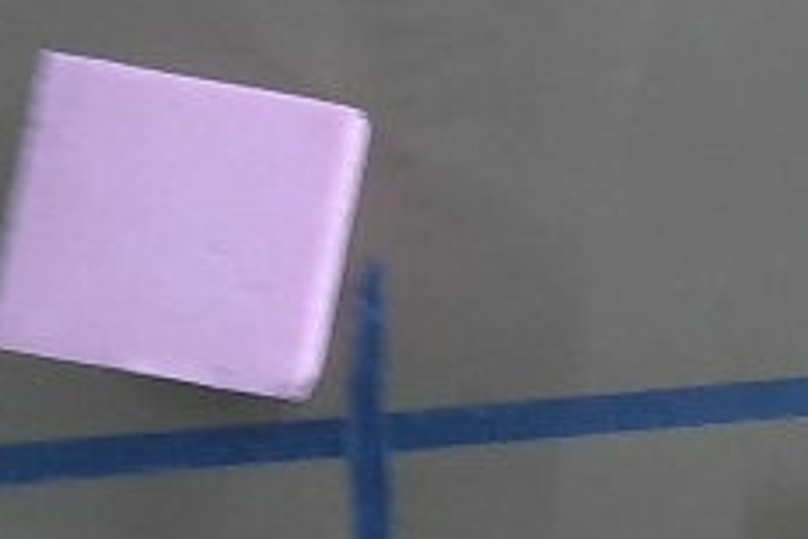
need width of the pink block at (180, 225)
(in centimeters) No need to be exact. Return JSON.
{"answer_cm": 7}

